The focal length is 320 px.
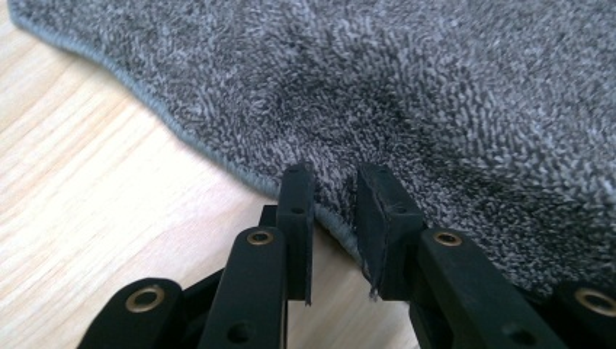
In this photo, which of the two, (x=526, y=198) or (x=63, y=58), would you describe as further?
(x=63, y=58)

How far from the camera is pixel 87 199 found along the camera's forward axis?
11.9 cm

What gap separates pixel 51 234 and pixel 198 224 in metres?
0.054

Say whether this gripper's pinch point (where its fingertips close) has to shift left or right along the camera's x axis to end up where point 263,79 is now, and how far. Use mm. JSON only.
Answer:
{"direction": "left", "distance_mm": 26}

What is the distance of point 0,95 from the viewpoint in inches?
5.27

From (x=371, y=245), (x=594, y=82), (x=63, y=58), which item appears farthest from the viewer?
(x=63, y=58)

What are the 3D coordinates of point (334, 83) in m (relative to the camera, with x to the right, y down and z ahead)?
(0.009, -0.031, 0.107)

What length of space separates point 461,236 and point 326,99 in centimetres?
6.1

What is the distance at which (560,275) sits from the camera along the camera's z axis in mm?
87

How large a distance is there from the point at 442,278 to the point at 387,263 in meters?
0.017

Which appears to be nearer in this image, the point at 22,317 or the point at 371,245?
the point at 371,245

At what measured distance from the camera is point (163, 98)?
113mm

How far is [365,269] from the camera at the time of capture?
0.105 meters

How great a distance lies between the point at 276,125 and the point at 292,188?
0.029m

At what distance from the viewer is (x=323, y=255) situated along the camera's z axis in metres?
0.105

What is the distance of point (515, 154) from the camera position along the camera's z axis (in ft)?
0.300

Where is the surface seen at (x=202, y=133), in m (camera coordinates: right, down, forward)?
(-0.036, -0.014, 0.106)

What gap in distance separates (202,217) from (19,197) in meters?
0.072

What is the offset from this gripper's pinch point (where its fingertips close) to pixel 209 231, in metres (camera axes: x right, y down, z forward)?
(-0.045, 0.013, 0.001)

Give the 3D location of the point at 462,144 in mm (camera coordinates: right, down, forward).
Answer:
(46, -9, 94)

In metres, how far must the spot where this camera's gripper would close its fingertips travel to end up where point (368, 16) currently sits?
0.069

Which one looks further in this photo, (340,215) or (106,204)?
(106,204)

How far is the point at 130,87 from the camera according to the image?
12.2 centimetres

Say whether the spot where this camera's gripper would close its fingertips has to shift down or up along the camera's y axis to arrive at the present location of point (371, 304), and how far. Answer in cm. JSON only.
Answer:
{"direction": "down", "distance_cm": 3.6}

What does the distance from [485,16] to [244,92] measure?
9.9 centimetres

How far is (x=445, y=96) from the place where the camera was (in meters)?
0.098

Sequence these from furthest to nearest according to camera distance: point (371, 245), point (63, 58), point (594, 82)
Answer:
point (63, 58), point (594, 82), point (371, 245)
